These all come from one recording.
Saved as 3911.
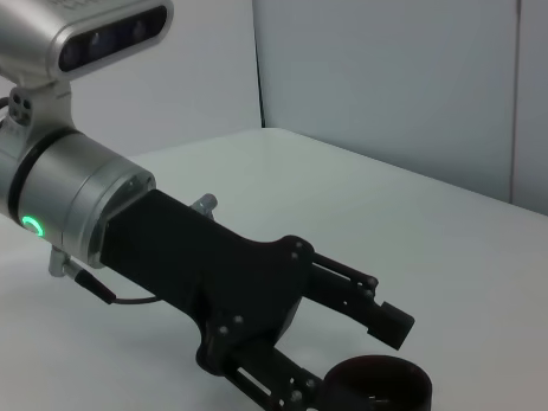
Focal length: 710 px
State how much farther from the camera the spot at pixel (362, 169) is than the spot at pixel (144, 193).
Roughly 15.4 inches.
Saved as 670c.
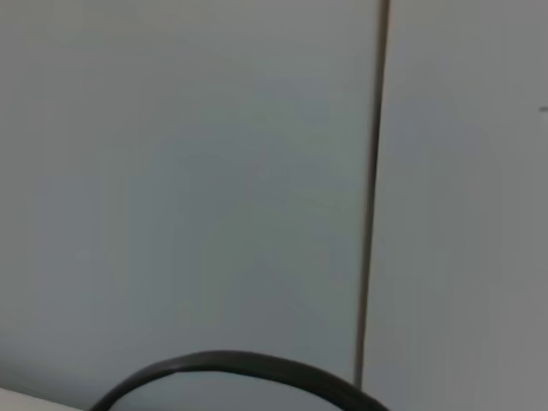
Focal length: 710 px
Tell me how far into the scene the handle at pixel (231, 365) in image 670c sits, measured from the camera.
Roughly 17.4 inches.
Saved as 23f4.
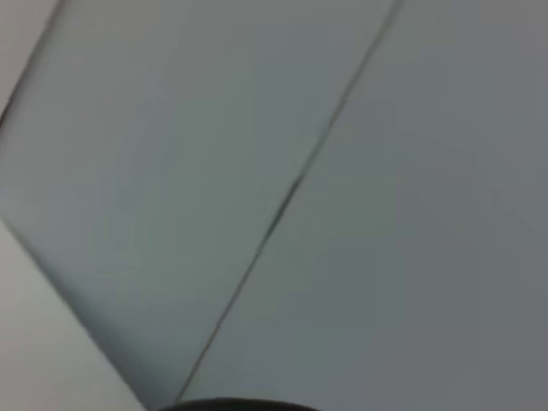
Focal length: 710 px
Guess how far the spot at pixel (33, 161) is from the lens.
Roughly 28.5 inches.
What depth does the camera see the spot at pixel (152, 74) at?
Roughly 25.1 inches.
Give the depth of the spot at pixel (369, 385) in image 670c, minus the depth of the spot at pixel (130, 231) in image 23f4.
-7.9 inches.
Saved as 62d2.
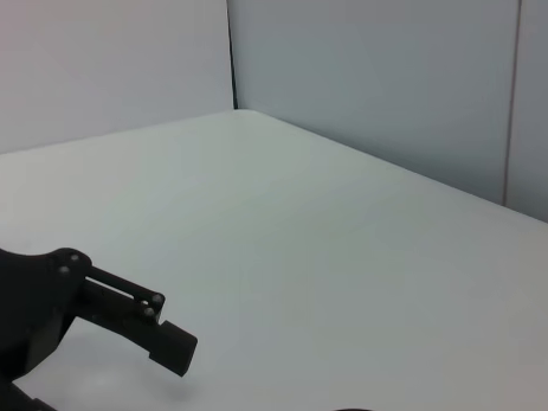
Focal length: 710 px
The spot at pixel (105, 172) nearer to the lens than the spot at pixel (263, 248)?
No.
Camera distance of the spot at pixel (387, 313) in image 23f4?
Roughly 17.3 inches.
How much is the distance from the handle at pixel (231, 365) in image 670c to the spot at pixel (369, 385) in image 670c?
Roughly 3.4 inches.
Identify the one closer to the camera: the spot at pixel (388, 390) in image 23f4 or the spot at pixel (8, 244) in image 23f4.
The spot at pixel (388, 390) in image 23f4.
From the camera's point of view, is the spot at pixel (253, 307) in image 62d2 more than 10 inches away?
Yes.
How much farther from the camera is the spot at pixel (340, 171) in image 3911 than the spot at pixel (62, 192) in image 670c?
11.2 inches.
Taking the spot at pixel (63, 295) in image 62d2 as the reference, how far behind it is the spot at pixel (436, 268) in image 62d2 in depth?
Roughly 7.0 inches.
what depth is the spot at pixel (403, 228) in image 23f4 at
Roughly 17.6 inches.
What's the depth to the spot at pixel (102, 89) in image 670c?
Roughly 17.4 inches.
